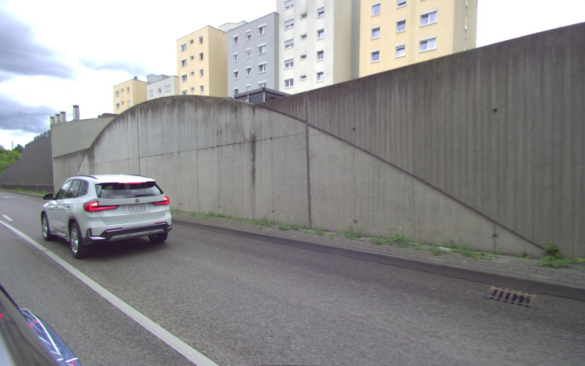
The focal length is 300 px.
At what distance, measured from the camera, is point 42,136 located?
112 feet

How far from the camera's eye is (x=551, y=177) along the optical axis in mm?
4416

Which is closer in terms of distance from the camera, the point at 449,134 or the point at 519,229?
the point at 519,229

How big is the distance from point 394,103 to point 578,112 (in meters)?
2.63

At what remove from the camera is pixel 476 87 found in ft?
16.4

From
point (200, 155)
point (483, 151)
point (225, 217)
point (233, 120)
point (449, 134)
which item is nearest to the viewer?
point (483, 151)

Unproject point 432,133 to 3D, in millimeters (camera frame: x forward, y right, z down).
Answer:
(5475, 2611, -853)

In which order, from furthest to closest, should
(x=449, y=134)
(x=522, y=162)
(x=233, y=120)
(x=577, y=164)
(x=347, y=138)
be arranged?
(x=233, y=120) > (x=347, y=138) > (x=449, y=134) > (x=522, y=162) > (x=577, y=164)

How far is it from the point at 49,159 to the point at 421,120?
117 ft

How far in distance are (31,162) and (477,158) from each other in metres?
47.8

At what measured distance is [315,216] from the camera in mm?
7342

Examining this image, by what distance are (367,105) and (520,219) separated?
10.8ft

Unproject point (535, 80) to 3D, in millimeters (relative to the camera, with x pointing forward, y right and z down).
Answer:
(4487, 3653, -1448)

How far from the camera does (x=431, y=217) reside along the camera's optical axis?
5546 mm

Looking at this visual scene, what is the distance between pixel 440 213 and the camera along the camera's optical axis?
543 centimetres

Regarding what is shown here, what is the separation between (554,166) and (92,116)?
33.7 m

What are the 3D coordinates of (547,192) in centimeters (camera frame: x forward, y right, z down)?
(445, 380, 15)

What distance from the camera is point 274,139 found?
26.8 ft

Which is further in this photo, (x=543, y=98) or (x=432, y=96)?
(x=432, y=96)

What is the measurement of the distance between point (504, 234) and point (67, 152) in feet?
90.6

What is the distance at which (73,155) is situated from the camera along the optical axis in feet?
72.3

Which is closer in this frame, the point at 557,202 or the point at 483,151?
the point at 557,202

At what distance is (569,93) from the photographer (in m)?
4.23
